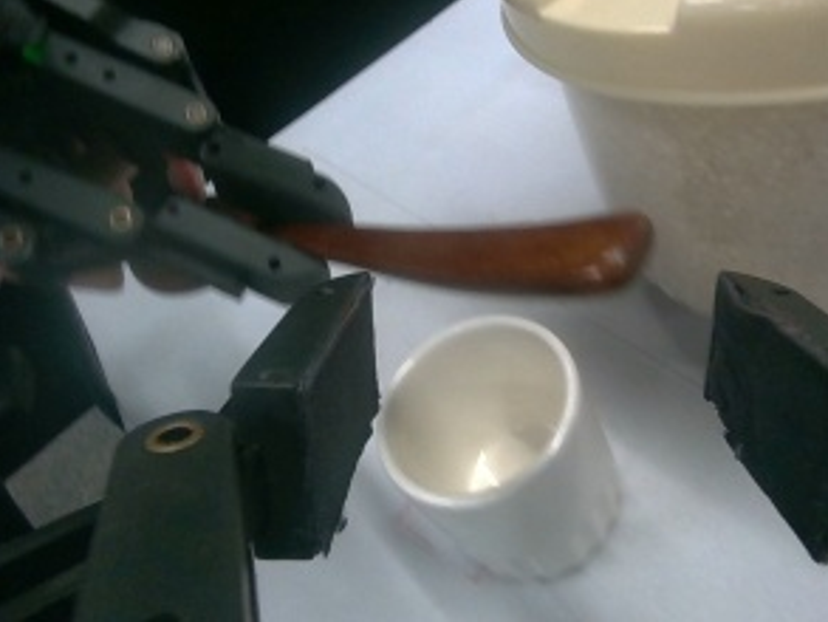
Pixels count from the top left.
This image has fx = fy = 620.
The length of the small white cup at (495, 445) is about 3 inches.
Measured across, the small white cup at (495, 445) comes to 2 inches.
